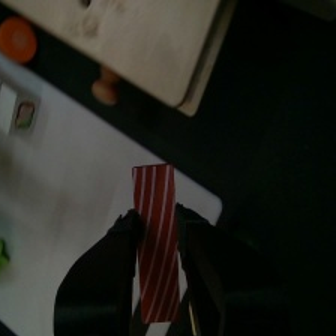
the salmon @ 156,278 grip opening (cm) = 1.9
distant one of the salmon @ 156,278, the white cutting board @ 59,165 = white cutting board
